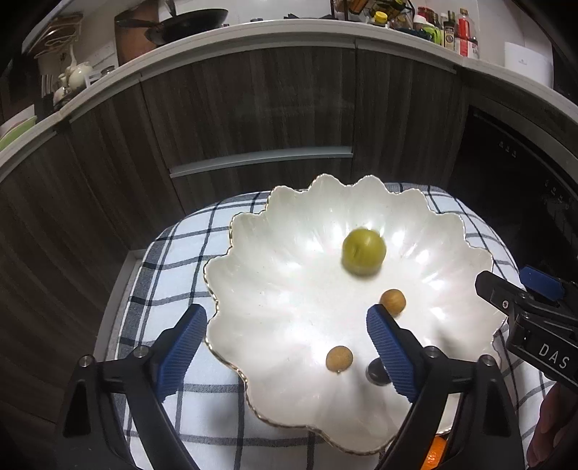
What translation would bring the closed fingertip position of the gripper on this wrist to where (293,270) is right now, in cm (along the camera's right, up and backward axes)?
(0.9, 0.8, -11.3)

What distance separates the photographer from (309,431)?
13.6 cm

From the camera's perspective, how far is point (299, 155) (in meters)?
0.604

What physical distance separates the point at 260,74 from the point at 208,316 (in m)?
0.544

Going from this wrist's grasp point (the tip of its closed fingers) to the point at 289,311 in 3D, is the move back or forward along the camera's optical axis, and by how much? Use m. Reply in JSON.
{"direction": "forward", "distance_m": 0.082}

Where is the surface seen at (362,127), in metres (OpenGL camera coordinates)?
(0.219, 0.340, -0.548)

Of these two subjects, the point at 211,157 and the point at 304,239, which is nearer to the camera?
the point at 304,239

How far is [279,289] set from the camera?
0.744ft

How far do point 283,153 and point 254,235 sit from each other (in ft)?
1.500

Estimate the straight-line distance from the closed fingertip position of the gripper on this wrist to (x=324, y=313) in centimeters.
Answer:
9.3

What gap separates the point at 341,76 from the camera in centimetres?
43.7

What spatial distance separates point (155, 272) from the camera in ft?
0.837

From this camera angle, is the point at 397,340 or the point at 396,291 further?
the point at 396,291

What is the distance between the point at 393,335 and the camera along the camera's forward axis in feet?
0.261

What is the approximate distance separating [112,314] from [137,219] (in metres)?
0.414

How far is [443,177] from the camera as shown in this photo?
64.6 centimetres

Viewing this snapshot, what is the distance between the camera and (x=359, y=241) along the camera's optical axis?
213 mm

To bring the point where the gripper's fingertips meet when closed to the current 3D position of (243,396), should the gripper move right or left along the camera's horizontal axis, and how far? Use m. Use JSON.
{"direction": "left", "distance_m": 0.037}

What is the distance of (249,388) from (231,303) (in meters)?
0.076

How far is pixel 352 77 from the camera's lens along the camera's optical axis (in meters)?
0.437

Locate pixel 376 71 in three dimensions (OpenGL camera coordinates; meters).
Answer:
(0.239, 0.462, -0.416)

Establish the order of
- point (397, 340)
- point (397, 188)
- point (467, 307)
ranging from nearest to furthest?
point (397, 340), point (467, 307), point (397, 188)

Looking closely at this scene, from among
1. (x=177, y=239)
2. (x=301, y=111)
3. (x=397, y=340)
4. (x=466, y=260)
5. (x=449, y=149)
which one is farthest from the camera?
(x=449, y=149)

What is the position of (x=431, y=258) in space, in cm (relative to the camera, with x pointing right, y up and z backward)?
(17.1, -1.4, -22.0)

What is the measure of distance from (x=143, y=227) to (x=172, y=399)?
79.3 cm

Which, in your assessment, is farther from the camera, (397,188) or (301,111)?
(301,111)

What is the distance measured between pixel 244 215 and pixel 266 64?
456mm
